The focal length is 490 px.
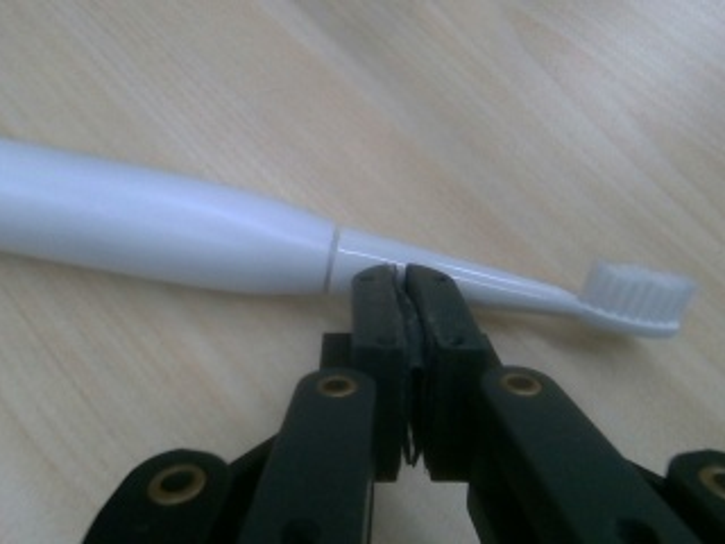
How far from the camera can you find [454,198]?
138mm

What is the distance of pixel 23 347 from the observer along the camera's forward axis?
0.365ft

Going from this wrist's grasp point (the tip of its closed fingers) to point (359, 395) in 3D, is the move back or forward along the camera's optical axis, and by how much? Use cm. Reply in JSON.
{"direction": "back", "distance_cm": 4.6}

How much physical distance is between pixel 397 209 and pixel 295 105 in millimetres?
44

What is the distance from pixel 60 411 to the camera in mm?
107

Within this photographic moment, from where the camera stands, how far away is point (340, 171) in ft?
0.452

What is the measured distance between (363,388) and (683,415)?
0.098 meters

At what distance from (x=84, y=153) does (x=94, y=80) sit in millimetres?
25

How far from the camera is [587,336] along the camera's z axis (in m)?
0.128

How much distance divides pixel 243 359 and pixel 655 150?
137 millimetres

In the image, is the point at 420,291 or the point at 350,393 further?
the point at 420,291

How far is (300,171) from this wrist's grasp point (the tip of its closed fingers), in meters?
0.048

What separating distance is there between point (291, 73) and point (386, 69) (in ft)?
0.097

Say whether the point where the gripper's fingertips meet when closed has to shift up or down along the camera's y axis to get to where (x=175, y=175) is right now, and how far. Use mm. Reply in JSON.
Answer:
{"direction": "up", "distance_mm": 30}

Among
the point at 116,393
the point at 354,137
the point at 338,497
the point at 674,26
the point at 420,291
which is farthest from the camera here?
the point at 674,26

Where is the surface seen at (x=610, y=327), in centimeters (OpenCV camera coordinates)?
(6.1, 1.4, 12.2)

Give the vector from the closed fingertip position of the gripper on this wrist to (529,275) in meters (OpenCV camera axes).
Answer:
(0.038, -0.006, 0.020)

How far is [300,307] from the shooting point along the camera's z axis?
0.394 feet

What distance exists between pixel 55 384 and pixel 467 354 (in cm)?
9.3

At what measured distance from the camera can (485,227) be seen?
0.447 ft

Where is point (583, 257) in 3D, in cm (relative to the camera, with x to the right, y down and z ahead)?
(6.1, -0.4, 13.6)

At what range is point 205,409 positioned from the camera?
0.111m

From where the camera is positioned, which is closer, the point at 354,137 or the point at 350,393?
the point at 350,393

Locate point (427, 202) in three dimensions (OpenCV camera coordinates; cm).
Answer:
(1.8, -1.9, 13.7)

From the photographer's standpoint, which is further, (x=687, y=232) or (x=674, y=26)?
(x=674, y=26)

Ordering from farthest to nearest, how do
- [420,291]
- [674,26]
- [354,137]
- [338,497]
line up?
[674,26]
[354,137]
[420,291]
[338,497]

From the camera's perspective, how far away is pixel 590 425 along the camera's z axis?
2.43 inches
